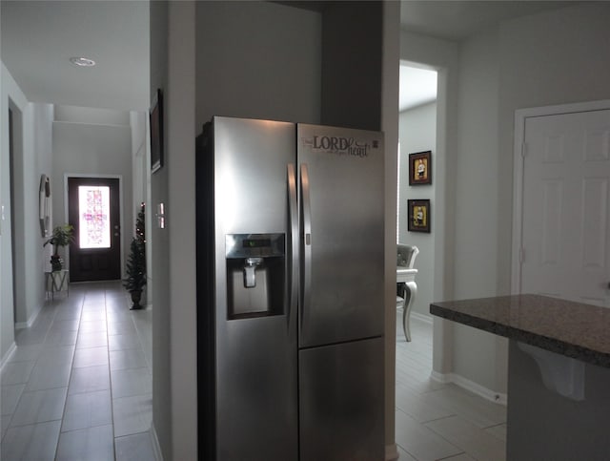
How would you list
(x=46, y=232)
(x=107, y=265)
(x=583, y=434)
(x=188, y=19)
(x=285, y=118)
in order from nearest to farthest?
(x=583, y=434) < (x=188, y=19) < (x=285, y=118) < (x=46, y=232) < (x=107, y=265)

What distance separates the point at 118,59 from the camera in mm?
4219

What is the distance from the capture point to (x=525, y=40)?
10.4 feet

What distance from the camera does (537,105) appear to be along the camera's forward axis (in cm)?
314

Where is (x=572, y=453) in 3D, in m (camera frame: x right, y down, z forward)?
(0.79, 0.66, 1.30)

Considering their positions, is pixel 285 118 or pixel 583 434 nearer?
pixel 583 434

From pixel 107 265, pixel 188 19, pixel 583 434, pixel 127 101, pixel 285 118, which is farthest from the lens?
pixel 107 265

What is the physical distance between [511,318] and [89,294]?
782cm

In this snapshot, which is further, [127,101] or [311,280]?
[127,101]

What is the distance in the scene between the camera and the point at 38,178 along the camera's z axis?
6.55 metres

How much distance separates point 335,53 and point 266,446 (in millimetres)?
2196

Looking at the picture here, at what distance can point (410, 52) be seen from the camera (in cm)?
343

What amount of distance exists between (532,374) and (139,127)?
7542 millimetres

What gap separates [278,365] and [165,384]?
0.61 meters

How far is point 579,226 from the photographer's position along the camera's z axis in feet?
9.85

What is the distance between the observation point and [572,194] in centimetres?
303

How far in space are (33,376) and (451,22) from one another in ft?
14.4

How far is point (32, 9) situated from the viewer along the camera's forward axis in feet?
10.2

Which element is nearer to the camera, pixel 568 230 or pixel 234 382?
pixel 234 382

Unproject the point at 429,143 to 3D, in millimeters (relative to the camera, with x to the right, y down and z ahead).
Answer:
(1603, -1118, 5699)

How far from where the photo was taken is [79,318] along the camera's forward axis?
5.84m

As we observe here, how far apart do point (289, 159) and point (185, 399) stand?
1201 millimetres

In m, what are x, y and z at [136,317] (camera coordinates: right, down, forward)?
(-2.25, 1.16, 5.91)
